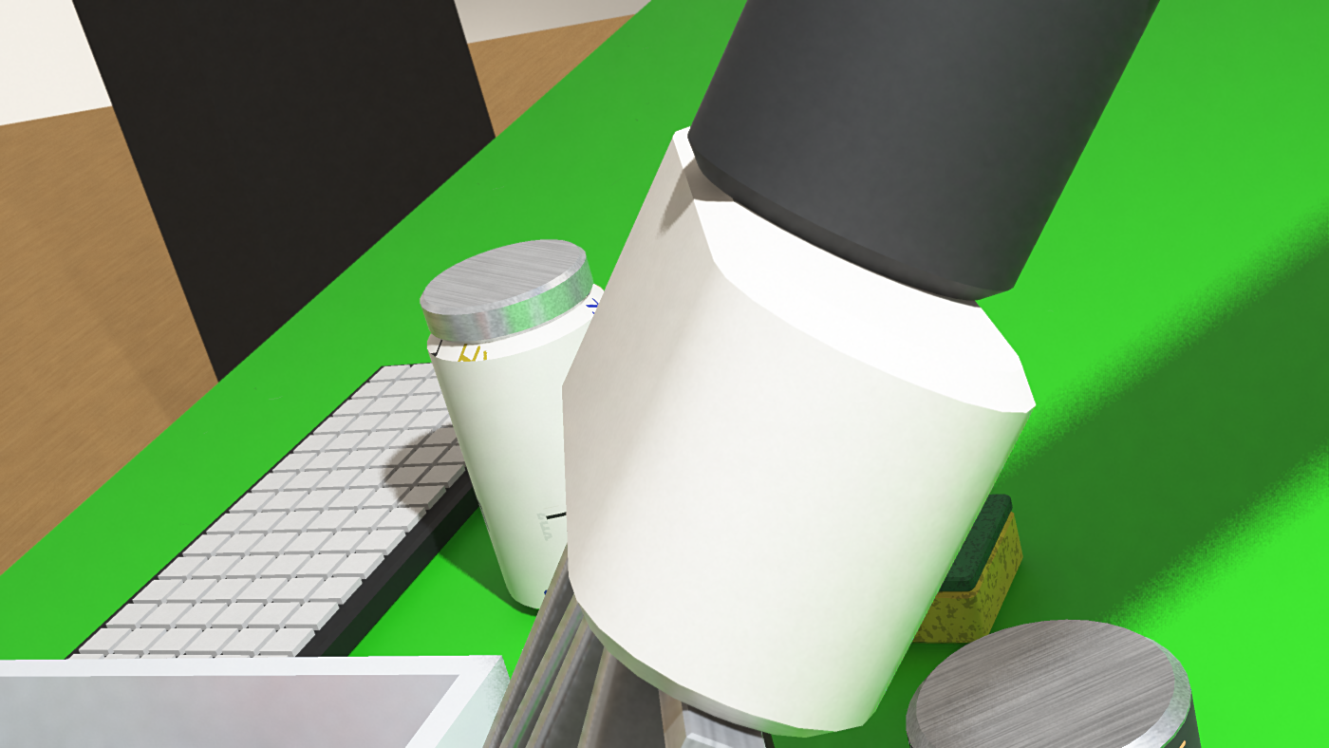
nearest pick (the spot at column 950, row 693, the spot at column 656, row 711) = spot at column 656, row 711
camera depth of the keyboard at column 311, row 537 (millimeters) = 842
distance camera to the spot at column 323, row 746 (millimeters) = 622
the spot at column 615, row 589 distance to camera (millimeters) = 225
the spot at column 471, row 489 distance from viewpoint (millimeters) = 858
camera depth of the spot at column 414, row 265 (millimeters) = 1214
